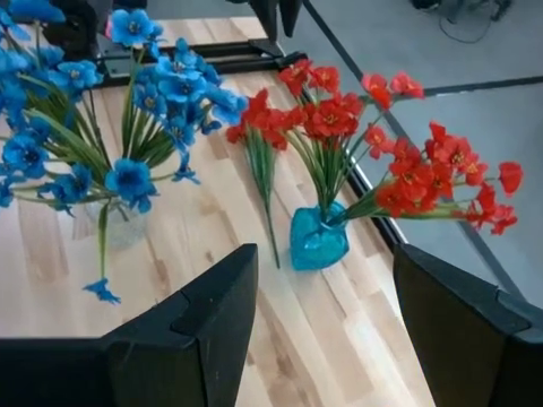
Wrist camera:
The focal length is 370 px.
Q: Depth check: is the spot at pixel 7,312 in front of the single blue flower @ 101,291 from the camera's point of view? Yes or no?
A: No
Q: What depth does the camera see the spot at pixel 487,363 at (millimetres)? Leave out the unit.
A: 62
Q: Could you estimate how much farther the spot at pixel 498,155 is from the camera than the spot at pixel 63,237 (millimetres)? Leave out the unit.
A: 1607
